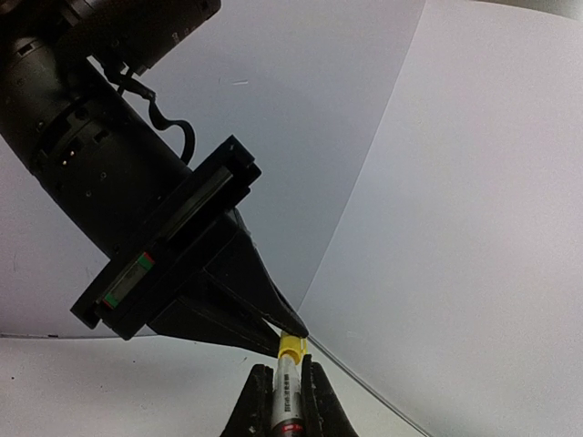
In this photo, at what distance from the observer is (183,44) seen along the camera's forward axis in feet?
1.22

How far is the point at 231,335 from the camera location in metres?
0.14

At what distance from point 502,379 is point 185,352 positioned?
1.923ft

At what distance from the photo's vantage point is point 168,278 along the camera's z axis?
0.12 metres

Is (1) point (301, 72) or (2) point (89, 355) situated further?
(1) point (301, 72)

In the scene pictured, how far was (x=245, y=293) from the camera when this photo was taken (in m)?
0.13

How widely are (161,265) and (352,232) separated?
2.134 feet

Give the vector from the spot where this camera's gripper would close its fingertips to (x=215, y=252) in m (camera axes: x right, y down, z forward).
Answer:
(-0.030, -0.038, 0.029)

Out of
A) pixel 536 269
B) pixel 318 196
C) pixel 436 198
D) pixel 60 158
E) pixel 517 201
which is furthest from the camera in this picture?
pixel 318 196

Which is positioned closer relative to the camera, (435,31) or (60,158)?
(60,158)

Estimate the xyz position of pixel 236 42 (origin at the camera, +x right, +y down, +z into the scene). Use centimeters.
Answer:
(-7.3, -26.7, 41.9)

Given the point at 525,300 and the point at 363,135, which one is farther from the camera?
the point at 363,135

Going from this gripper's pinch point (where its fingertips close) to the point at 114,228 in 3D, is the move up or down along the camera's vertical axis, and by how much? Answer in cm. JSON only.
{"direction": "up", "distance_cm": 4.7}

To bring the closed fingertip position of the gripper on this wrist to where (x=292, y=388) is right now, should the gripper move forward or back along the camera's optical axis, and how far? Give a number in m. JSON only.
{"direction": "back", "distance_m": 0.017}

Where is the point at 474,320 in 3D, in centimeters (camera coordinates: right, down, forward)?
(35.8, 19.1, 50.2)

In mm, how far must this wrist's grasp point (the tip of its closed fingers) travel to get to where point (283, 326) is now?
53

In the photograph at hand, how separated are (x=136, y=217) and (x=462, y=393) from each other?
64.4 cm

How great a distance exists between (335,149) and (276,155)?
0.517ft

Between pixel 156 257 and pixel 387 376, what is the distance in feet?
2.13

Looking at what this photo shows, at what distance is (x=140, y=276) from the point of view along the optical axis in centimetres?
11.3

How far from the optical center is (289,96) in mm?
522

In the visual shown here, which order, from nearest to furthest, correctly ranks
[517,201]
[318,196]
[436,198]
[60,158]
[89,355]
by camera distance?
[60,158] → [89,355] → [517,201] → [436,198] → [318,196]

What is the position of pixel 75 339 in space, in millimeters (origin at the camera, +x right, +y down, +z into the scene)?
(-338, 192, 406)

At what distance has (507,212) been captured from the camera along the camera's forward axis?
1.591 ft

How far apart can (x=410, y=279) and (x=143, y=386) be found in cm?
53.3

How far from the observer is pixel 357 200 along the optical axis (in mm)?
733

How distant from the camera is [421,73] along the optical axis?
2.107 feet
